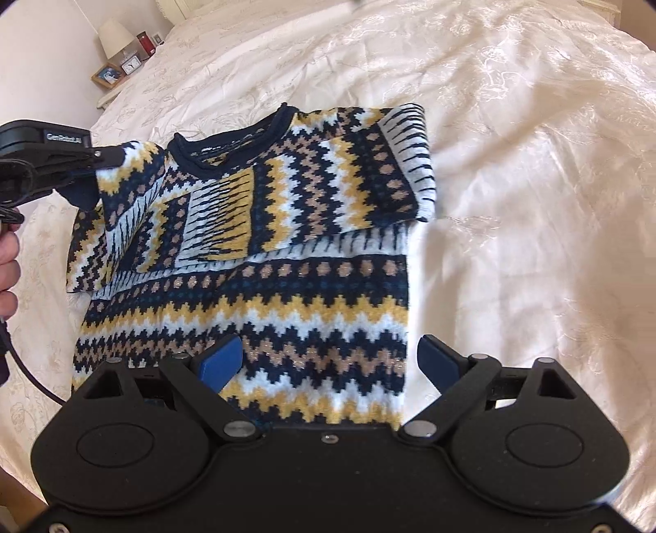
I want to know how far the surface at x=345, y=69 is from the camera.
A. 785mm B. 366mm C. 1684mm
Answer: B. 366mm
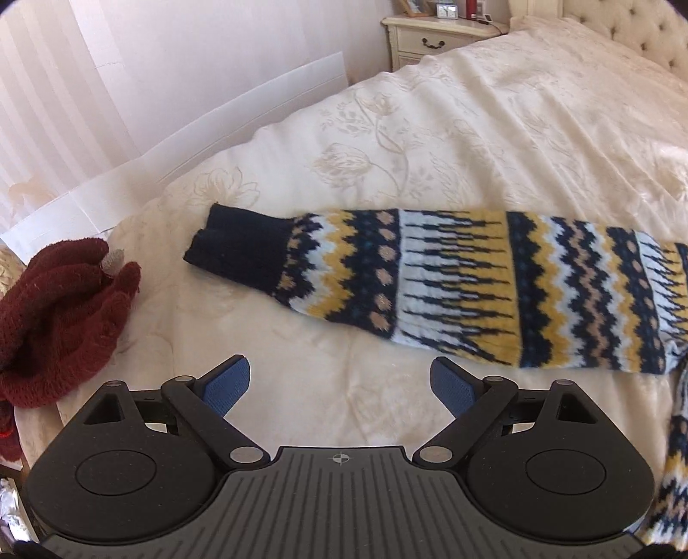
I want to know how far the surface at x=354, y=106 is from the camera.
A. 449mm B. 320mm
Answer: B. 320mm
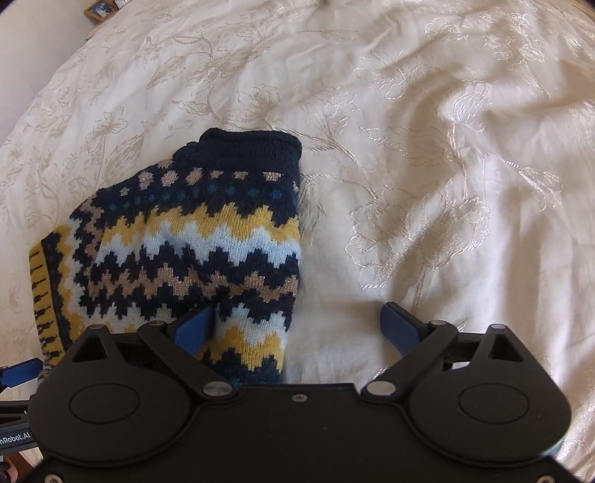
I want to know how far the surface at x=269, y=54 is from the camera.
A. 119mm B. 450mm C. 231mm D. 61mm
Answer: C. 231mm
